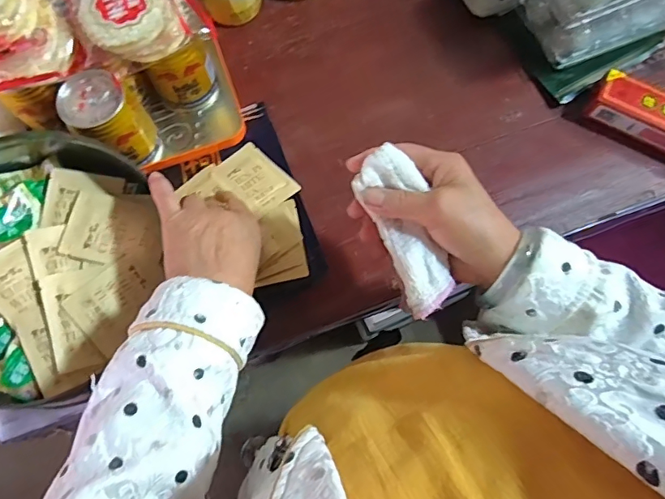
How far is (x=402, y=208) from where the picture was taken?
325 millimetres

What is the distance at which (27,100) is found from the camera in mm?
428

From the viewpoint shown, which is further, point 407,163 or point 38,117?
point 38,117

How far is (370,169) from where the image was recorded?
328 mm

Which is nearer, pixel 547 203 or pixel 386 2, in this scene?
pixel 547 203

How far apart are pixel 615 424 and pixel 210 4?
20.00 inches

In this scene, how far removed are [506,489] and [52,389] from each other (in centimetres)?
35.9

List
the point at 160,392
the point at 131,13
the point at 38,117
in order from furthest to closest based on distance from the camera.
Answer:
1. the point at 38,117
2. the point at 131,13
3. the point at 160,392

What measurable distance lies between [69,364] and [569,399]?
1.220 ft

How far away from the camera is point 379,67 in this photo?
0.522m

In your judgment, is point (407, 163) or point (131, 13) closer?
point (407, 163)

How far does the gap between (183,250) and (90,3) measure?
219mm

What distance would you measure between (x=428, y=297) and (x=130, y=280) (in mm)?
257

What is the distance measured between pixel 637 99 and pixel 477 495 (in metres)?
0.406

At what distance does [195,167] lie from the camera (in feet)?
1.586

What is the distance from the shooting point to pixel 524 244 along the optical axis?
314mm

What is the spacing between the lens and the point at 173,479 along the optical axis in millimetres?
274

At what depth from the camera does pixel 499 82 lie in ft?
1.639

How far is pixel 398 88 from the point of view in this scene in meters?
0.508

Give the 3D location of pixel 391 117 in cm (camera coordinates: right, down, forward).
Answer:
(6.0, -13.6, 49.6)

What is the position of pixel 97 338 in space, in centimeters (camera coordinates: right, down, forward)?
(-19.5, 7.4, 40.2)

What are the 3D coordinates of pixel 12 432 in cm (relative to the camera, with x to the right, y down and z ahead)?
(-26.7, 15.3, 40.3)

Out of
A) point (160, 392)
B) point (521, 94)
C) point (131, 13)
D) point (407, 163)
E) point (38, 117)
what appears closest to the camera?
point (160, 392)
